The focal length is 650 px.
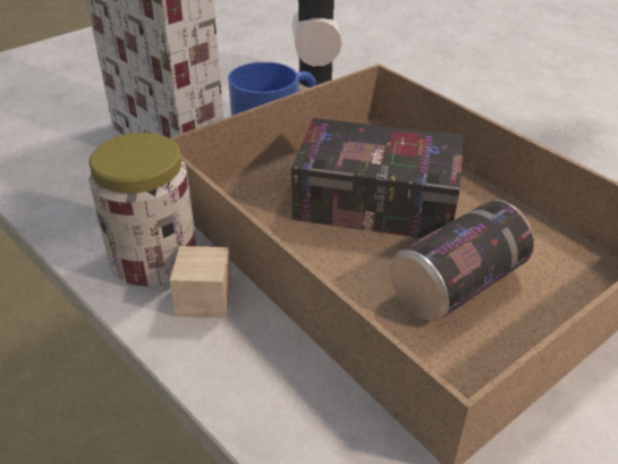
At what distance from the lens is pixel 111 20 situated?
2.265 ft

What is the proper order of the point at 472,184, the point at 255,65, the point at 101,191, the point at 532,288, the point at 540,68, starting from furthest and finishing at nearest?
1. the point at 540,68
2. the point at 255,65
3. the point at 472,184
4. the point at 532,288
5. the point at 101,191

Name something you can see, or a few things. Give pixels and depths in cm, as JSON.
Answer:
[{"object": "box", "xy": [152, 35], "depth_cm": 64.1}, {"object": "jar", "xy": [142, 205], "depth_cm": 53.2}, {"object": "can", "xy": [460, 260], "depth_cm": 53.1}]

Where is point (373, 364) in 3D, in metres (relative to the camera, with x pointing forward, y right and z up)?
(0.482, 0.048, -0.098)

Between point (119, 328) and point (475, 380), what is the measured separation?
297 mm

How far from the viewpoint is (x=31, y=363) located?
5.000ft

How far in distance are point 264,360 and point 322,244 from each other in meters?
0.150

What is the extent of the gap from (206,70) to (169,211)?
0.198m

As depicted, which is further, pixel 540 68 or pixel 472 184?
pixel 540 68

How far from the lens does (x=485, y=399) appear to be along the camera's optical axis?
0.421m

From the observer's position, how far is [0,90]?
89.0 cm

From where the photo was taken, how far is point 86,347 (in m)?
1.561

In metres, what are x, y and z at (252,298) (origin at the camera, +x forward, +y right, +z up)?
(0.585, -0.051, -0.060)

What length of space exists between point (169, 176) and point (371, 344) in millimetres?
215

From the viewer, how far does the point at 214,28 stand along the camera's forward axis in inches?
25.91

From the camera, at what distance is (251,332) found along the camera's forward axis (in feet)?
1.816

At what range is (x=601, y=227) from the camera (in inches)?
24.69

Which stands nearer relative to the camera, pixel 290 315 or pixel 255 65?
pixel 290 315
